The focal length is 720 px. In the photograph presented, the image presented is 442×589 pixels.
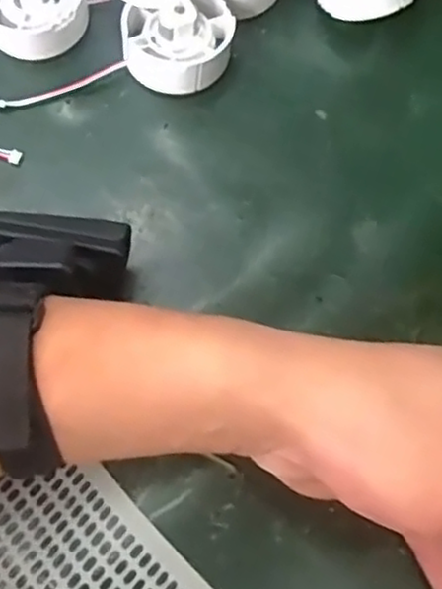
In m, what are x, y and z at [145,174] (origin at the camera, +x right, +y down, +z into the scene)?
(-0.036, -0.058, 0.338)

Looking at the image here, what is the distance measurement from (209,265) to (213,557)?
117 millimetres

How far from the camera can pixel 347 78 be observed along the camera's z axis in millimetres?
371

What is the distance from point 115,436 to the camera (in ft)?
0.815

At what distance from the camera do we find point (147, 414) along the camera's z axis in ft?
0.790

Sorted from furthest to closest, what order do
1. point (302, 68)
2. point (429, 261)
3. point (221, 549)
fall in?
1. point (302, 68)
2. point (429, 261)
3. point (221, 549)

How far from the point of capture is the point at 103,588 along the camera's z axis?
0.918ft

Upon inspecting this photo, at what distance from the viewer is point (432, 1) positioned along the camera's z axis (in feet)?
1.265

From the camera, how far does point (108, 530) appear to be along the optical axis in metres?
0.285

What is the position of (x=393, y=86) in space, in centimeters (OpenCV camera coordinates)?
(8.6, -10.6, 36.9)

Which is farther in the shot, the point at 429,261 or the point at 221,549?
the point at 429,261

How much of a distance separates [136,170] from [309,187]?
0.082 meters

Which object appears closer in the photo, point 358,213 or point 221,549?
point 221,549

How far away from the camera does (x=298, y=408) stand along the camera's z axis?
23.4 cm

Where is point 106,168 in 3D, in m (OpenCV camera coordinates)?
(-0.055, -0.061, 0.337)

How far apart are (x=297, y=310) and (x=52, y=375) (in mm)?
121

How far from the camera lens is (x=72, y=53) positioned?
14.22 inches

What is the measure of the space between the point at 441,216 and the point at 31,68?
0.214 metres

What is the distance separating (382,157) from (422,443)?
0.166 m

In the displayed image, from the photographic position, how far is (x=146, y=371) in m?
0.233

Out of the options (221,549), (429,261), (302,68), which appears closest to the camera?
(221,549)

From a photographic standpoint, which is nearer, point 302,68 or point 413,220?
point 413,220

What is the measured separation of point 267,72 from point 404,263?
0.396 feet
